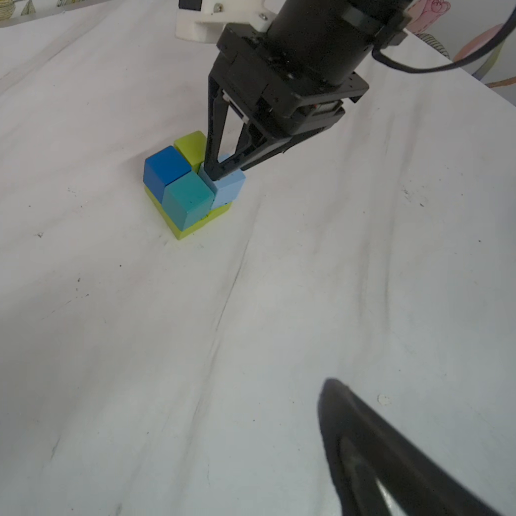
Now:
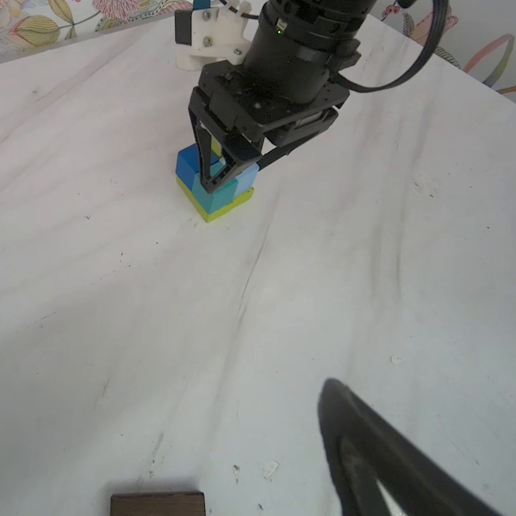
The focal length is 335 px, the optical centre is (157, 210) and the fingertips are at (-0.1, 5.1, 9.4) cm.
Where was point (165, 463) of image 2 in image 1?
out of view
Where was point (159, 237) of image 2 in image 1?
[123, 258]
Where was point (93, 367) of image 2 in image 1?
[47, 416]
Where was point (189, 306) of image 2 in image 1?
[156, 342]
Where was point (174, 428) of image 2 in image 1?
[137, 492]
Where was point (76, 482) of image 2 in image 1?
out of view
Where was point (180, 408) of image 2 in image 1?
[144, 467]
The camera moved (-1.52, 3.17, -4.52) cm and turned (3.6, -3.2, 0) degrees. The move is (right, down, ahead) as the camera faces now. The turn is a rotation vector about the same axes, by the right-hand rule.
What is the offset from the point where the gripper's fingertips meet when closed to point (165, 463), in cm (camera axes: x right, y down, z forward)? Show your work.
Match in image 1: out of view, so can't triangulate
Depth: about 23.3 cm
Right of the camera: about 0.6 cm
Down from the camera: about 16.5 cm
Offset = (right, down, depth) - fingertips = (0.6, 16.5, 23.3) - (-0.1, 5.1, 9.4) = (0.7, 11.4, 13.9) cm
Would closing now pinch that exact spot? no
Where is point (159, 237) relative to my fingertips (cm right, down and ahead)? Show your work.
Match in image 1: (123, 258)
Lens distortion: small
Without the rotation = (123, 258) rotated by (-3.6, 3.2, 0) degrees = (142, 279)
Shift in y = 279 - 237 = 42 px
Pixels from centre = 279 - 210 = 69 px
Depth = (focal length * move down - pixels from centre * move ahead) / shift = (335 * 3.17 - 69 * (-4.52)) / 42 = (1061.95 - (-311.88)) / 42 = 1373.83 / 42 = 32.7 cm
Right of the camera: about 0.3 cm
Down from the camera: about 2.5 cm
Offset = (right, down, depth) - fingertips = (0.3, 2.5, 32.7) - (-0.1, 5.1, 9.4) = (0.4, -2.6, 23.3) cm
Would closing now pinch that exact spot? no
